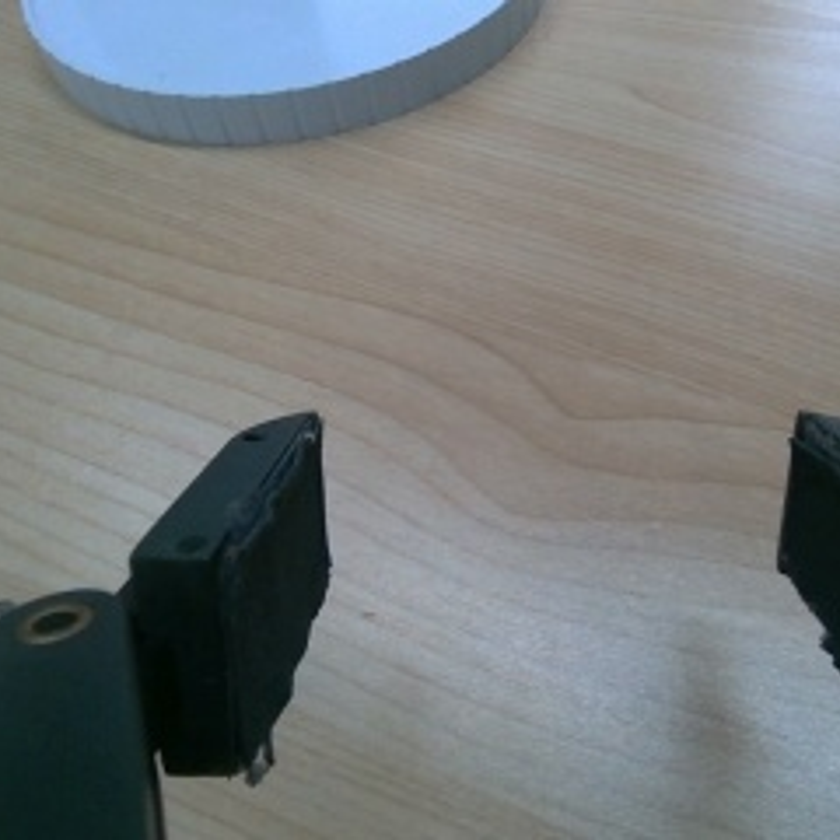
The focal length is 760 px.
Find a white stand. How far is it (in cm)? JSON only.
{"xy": [194, 71], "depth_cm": 20.7}
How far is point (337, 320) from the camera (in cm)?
17.4
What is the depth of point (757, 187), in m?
0.190
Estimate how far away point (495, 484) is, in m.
0.149
